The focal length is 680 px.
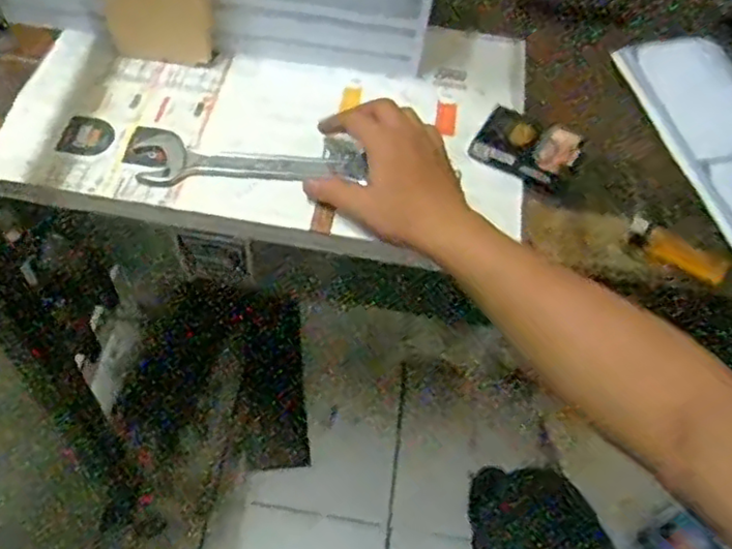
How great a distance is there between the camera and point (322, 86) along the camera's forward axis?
664 millimetres

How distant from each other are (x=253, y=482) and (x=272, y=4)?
0.808 meters

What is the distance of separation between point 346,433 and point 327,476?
76 mm

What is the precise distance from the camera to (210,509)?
3.696 ft

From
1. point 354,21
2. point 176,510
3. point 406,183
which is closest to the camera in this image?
point 406,183

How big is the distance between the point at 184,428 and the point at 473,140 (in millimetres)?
779

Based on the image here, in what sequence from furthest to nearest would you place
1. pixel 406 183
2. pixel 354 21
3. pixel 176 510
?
pixel 176 510, pixel 354 21, pixel 406 183

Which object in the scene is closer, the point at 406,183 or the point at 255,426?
the point at 406,183

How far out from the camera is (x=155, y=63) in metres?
0.651

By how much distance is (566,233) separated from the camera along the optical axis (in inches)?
24.07

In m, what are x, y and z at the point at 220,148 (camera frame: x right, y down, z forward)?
(-0.134, -0.116, 0.602)

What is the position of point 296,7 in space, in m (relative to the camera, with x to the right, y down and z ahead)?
(-0.067, -0.255, 0.628)

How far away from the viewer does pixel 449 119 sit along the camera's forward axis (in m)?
0.656

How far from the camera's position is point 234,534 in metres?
1.124

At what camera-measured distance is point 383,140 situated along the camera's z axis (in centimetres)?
56.3

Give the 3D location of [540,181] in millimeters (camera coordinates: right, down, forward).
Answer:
(152, -83, 607)

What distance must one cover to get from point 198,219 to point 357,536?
0.737 metres

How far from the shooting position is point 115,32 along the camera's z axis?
63.8 cm

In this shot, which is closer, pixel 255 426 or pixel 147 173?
pixel 147 173

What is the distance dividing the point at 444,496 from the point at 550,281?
72.3 centimetres

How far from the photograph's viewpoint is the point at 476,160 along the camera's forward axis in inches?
24.55

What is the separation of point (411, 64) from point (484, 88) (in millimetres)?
78

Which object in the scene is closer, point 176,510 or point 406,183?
point 406,183
